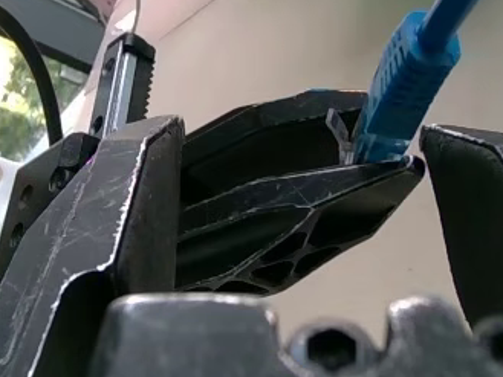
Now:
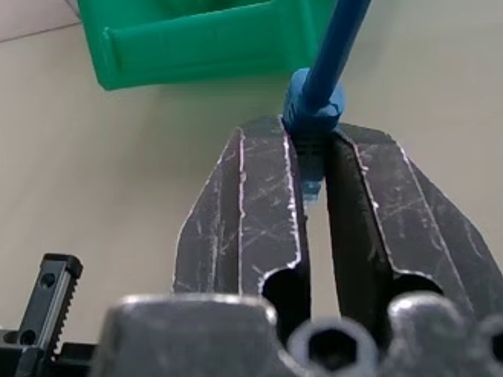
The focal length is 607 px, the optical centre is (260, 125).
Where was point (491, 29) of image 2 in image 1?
out of view
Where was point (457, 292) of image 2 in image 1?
on the gripper
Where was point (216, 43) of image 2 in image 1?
out of view
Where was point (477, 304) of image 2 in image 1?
on the gripper
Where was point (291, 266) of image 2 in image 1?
on the gripper
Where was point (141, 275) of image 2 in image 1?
hidden
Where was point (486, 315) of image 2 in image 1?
on the gripper
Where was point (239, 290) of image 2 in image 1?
on the gripper
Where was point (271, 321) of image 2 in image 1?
on the gripper
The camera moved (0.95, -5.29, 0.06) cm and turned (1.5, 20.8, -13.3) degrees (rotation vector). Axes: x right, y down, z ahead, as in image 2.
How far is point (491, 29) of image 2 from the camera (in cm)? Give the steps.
In image 1: out of view, so can't triangulate
Depth ≈ 22.8 cm
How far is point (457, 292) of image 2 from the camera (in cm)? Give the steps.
In image 1: it moves with the camera, so can't triangulate
Depth ≈ 6.2 cm
